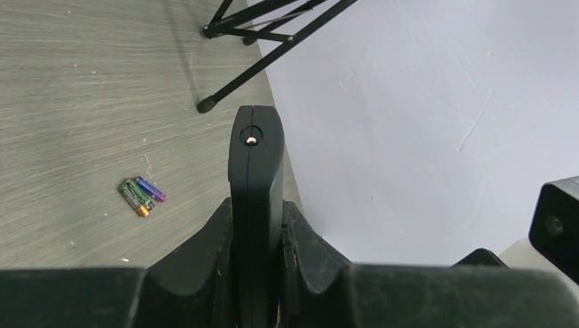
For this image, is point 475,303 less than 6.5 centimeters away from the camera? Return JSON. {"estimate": true}
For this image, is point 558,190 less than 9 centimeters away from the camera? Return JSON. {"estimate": false}
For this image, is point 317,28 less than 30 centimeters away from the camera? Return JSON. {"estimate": false}
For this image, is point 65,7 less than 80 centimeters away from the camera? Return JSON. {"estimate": true}
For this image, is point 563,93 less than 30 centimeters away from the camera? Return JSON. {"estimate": false}
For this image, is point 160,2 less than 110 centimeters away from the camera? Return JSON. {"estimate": true}
